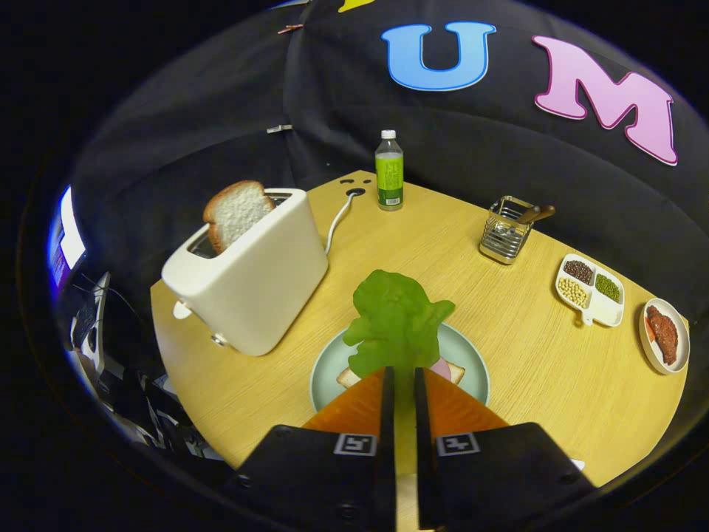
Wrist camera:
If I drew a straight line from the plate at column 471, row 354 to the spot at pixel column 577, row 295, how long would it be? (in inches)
9.3 in.
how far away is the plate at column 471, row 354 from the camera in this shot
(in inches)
9.4 in.
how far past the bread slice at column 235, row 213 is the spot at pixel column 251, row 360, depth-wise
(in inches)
2.2 in.
